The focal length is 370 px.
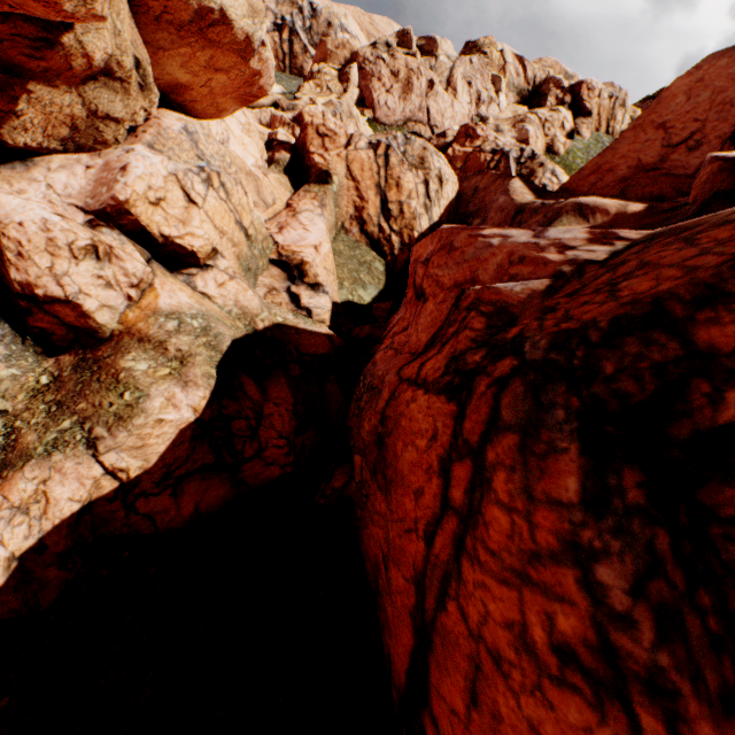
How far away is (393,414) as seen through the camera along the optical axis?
9.20m

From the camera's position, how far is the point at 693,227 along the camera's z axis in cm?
618

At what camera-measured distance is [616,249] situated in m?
7.48

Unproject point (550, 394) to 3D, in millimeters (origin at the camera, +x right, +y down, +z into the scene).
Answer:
(2556, 377, 5129)

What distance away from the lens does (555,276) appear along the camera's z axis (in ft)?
24.8

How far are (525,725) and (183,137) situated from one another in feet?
60.2

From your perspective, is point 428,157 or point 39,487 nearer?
point 39,487

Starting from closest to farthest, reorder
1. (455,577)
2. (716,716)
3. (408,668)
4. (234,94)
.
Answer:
(716,716), (455,577), (408,668), (234,94)

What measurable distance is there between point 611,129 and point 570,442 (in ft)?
216

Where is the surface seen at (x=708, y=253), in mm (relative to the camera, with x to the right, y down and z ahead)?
(4582, -1538, 4945)

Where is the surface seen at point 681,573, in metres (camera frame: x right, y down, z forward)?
(3.69, 2.42, 4.31)

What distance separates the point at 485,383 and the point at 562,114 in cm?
5897

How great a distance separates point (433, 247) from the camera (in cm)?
1101

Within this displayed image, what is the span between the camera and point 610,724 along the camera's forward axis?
3859 millimetres

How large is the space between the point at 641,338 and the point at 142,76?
16.9 meters

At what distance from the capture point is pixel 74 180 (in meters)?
12.0

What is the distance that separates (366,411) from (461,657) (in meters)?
6.11

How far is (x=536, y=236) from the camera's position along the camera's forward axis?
8750 millimetres

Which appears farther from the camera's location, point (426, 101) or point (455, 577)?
point (426, 101)

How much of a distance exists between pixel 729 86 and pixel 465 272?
2590 centimetres

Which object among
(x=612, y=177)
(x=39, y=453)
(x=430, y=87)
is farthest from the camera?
(x=430, y=87)

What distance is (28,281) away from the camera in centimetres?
1048

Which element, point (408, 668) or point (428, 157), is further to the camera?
point (428, 157)
